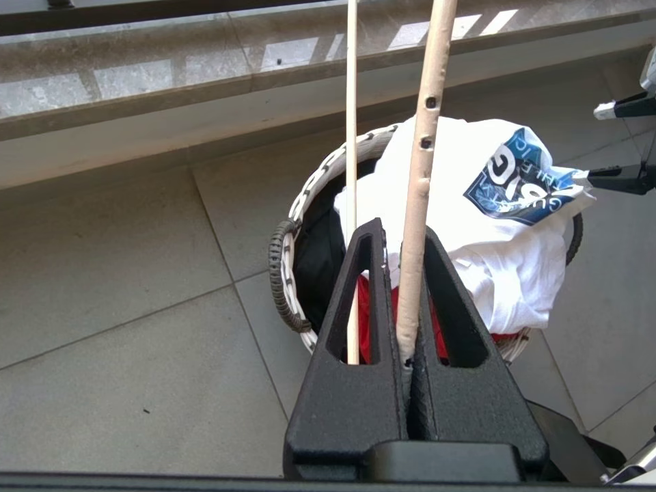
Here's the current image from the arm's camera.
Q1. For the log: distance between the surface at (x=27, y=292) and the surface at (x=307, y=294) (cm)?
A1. ~48.9 centimetres

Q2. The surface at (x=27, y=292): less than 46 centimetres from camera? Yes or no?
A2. no

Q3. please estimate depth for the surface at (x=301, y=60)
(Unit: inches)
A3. ~26.5 inches

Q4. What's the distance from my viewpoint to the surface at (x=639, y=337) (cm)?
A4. ~111.4 centimetres

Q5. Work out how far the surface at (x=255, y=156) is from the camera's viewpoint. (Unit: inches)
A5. ~35.9 inches

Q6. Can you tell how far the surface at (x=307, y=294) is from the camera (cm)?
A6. ~58.5 centimetres

